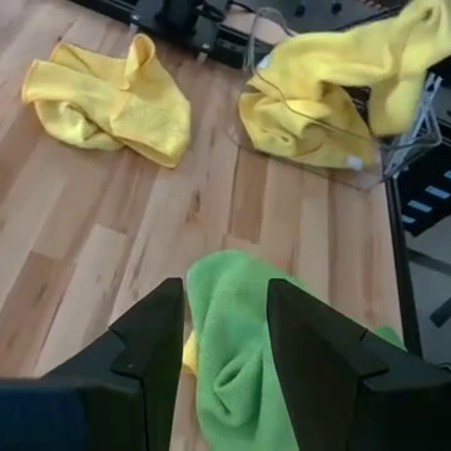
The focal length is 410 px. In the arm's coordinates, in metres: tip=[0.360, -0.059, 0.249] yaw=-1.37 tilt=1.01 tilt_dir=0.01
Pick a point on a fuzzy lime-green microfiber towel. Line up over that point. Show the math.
Fuzzy lime-green microfiber towel: at (244, 421)
Where the gripper would land: (107, 445)
Offset right in the image ≈ 0.099 m
Offset up in the image ≈ 0.017 m
Image right, in the arm's axes = (cos(yaw), sin(yaw)) = (cos(-1.37), sin(-1.37)) = (0.199, -0.980)
Image up, in the arm's axes = (-sin(yaw), cos(yaw)) = (0.980, 0.199)
Move = offset right · image right + offset up · image up = 0.099 · (0.199, -0.980) + 0.017 · (0.980, 0.199) = (0.036, -0.094) m
Goal = tip + move = (0.360, -0.059) + (0.036, -0.094) = (0.396, -0.153) m
Distance to move = √(0.036² + (-0.094)²) = 0.101 m
Already lined up (within 0.02 m)? 0.101 ≥ 0.02, so no
